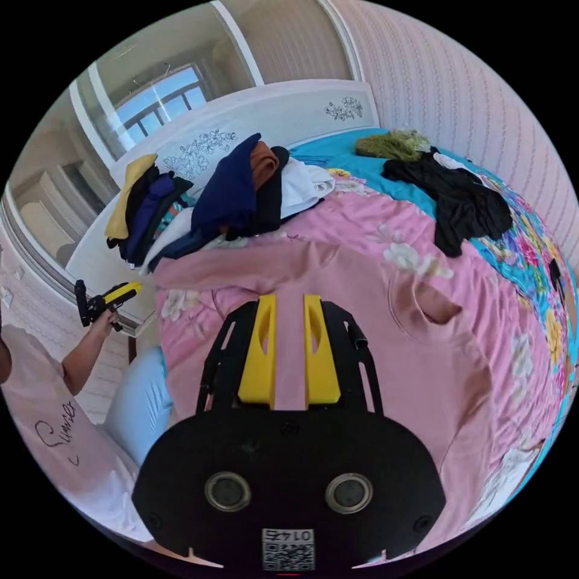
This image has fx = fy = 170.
Operator: Which of the two, the surface at 323,431 or the surface at 193,322, is further from the camera?
1. the surface at 193,322
2. the surface at 323,431
Robot: 1. the surface at 193,322
Operator: Give the 3D distance separating the surface at 154,353 and the surface at 256,275.
1. 8.7 in
2. 17.1 in
Robot: 2. 17.1 in
Operator: Give me the range from the camera to the surface at 190,227.
1. 33.5 in
2. 20.3 in
Robot: 2. 20.3 in
Operator: From the surface at 391,207, how far is the surface at 323,431?
1. 111.3 in
2. 23.3 in
3. 50.9 in
4. 243.2 in
Robot: 2. 23.3 in
Operator: the depth at the surface at 391,207?
1. 37.6 in
2. 17.1 in
Robot: 2. 17.1 in
Operator: What distance is the surface at 254,273 from the camera at?
1. 36.0 in
2. 17.2 in
Robot: 2. 17.2 in
